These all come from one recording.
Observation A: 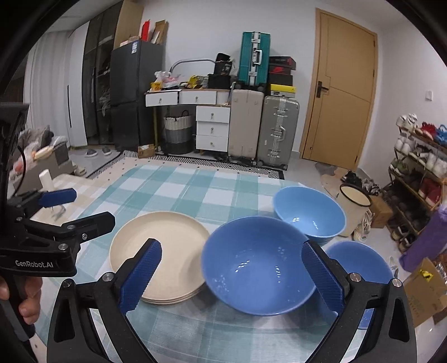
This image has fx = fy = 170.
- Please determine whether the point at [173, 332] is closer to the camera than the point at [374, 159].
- Yes
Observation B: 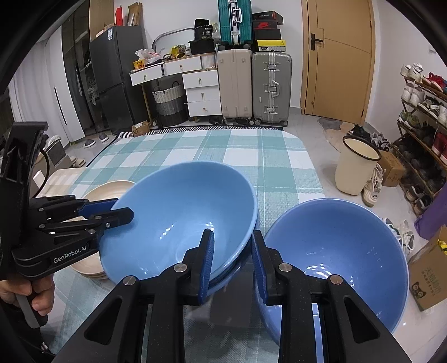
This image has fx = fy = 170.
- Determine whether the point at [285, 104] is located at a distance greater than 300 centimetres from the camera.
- No
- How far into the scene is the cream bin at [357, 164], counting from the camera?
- 81.9 centimetres
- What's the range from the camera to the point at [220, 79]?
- 150.7 centimetres
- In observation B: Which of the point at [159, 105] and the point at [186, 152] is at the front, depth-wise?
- The point at [186, 152]
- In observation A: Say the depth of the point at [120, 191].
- 48.4 centimetres
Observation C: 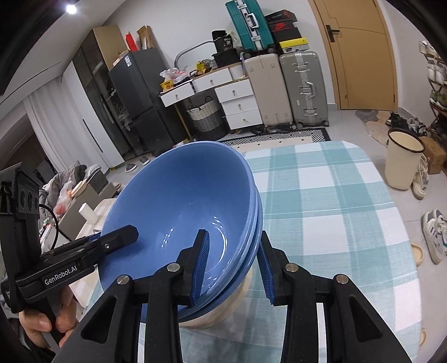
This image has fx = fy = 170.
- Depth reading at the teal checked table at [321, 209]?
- 32.8 centimetres
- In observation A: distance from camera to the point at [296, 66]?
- 175.0 centimetres
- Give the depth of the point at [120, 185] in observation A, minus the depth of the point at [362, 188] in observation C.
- 18.8 centimetres
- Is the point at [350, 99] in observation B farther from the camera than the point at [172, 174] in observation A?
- Yes
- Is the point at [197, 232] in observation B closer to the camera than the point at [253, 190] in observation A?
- Yes
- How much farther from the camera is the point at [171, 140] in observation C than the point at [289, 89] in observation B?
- 76.9 centimetres
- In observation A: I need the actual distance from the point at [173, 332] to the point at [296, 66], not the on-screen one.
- 269.3 centimetres
